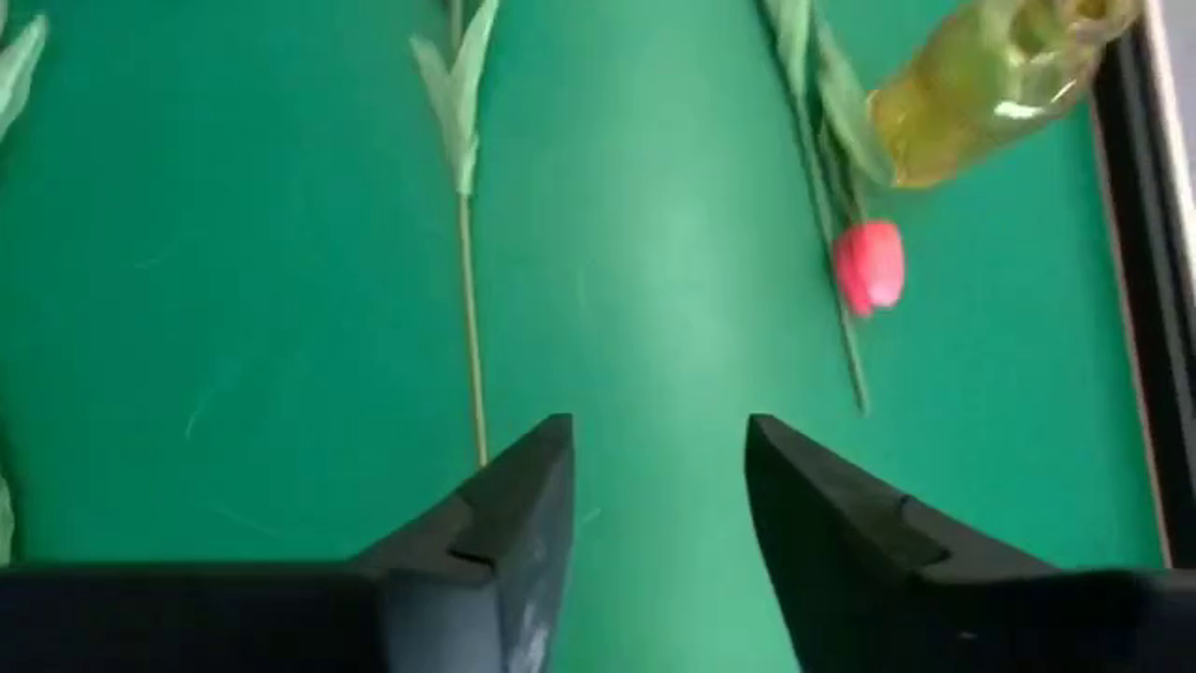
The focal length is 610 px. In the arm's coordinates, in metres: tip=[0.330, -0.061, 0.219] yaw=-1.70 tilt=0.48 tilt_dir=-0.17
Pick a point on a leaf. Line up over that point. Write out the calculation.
Leaf: pixel (23, 55)
Where the gripper would land: (618, 422)
Error right in the image ≈ -0.318 m
Error up in the image ≈ 0.192 m
Image right, in the arm's axes = (cos(yaw), sin(yaw)) = (cos(-1.70), sin(-1.70)) = (-0.129, -0.992)
Image up, in the arm's axes = (-sin(yaw), cos(yaw)) = (0.992, -0.129)
Move = error right × image right + error up × image up = -0.318 × (-0.129, -0.992) + 0.192 × (0.992, -0.129) = (0.231, 0.291) m
New position = tip + move = (0.330, -0.061) + (0.231, 0.291) = (0.561, 0.230) m
Length of the move = √(0.231² + 0.291²) = 0.372 m
Lined up before the move (within 0.02 m)? 0.372 ≥ 0.02, so no
